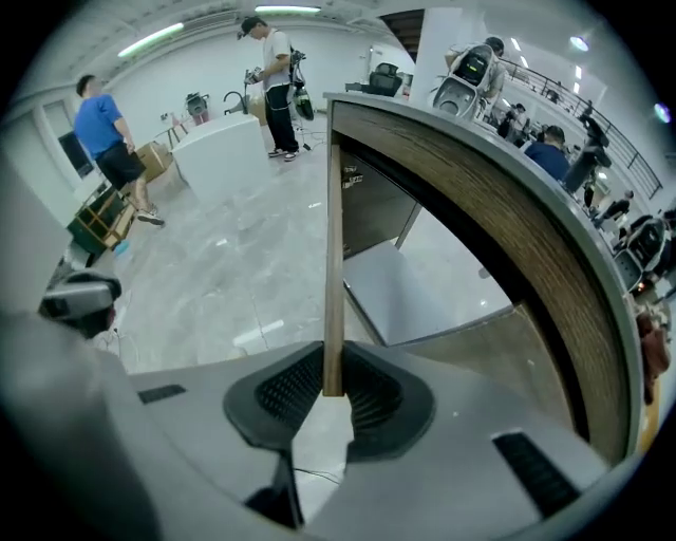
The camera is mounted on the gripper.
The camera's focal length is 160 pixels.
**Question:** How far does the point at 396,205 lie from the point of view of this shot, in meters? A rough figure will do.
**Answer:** The point at 396,205 sits about 0.55 m away.

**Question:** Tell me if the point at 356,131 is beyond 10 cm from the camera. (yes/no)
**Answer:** Yes.

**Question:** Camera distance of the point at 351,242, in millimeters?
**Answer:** It's 586 mm away.

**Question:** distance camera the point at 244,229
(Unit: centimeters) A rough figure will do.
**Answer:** Around 105 cm.

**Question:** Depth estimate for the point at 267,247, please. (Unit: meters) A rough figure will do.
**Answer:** I'd estimate 0.97 m.

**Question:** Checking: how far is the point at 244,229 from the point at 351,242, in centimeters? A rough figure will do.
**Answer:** ~87 cm

